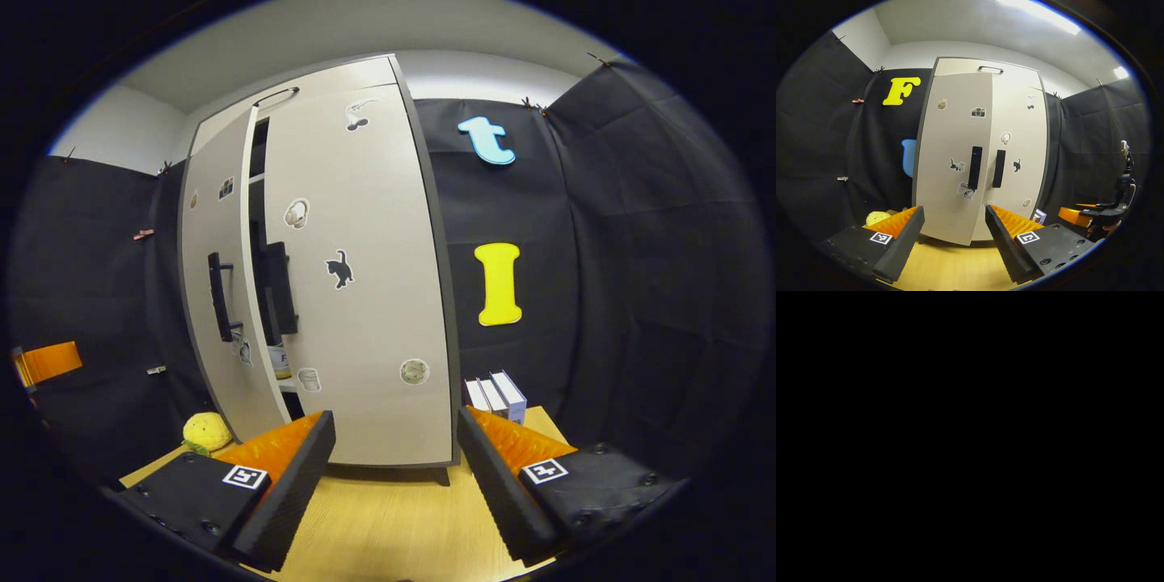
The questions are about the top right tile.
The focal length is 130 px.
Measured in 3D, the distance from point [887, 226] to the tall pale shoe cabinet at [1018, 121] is 48.0 centimeters.
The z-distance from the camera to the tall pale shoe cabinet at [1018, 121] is 44.4 centimeters.
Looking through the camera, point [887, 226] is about 7.2 centimeters away.
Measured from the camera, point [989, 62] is 49.9 centimeters away.
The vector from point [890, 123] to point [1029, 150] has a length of 90.1 centimeters.
